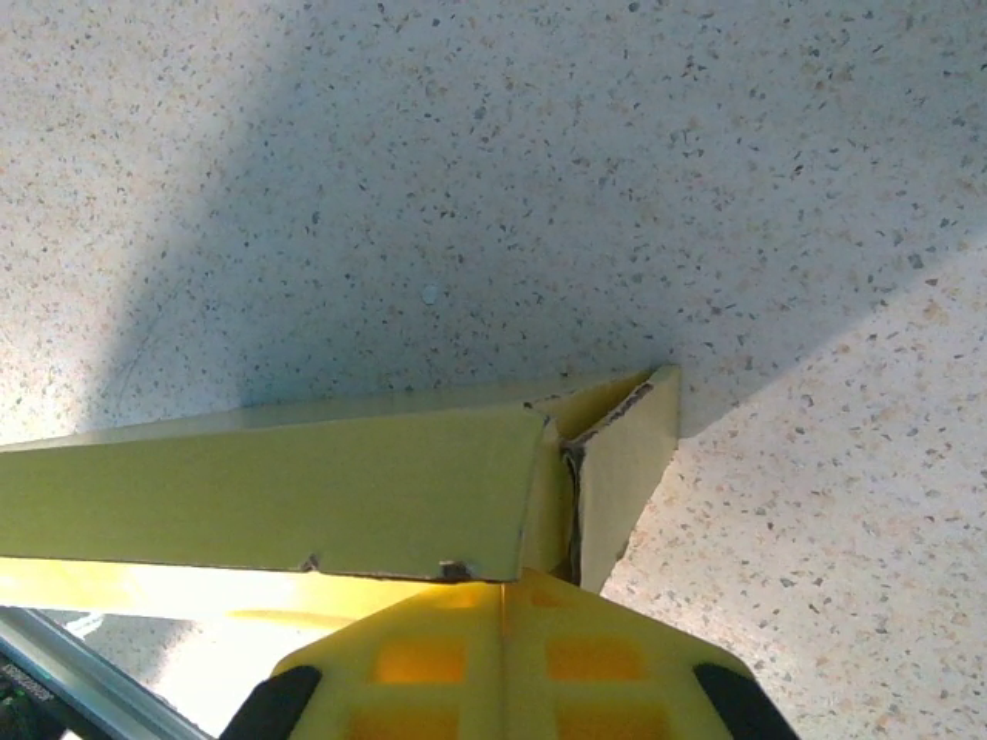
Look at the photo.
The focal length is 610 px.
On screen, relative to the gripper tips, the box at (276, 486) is higher.
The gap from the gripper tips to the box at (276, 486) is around 0.048 meters.
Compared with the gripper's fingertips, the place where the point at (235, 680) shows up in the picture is lower.
